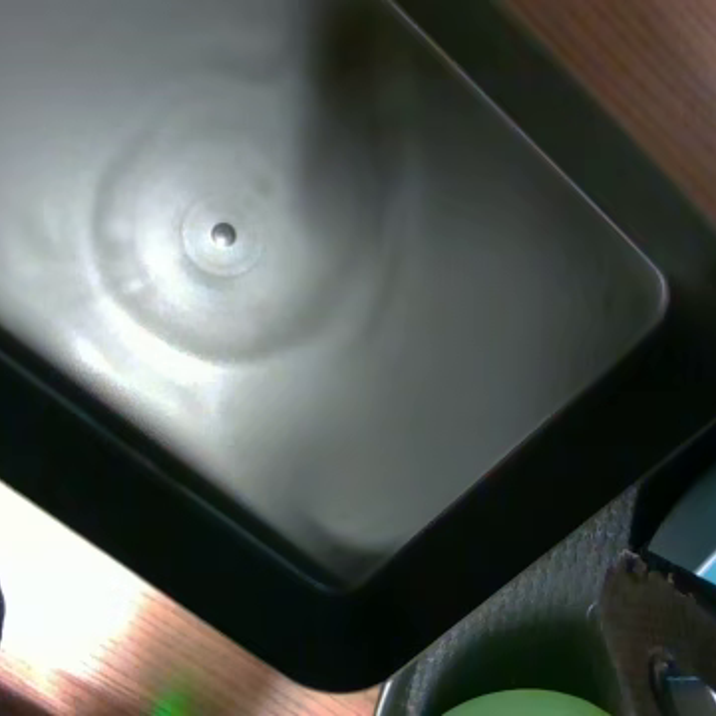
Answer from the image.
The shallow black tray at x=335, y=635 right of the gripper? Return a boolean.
true

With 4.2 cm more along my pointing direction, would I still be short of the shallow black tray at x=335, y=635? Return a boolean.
true

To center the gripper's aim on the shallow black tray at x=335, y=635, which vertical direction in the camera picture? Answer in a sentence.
To point straight at the shallow black tray at x=335, y=635, the robot's hand shifts in its camera picture down.

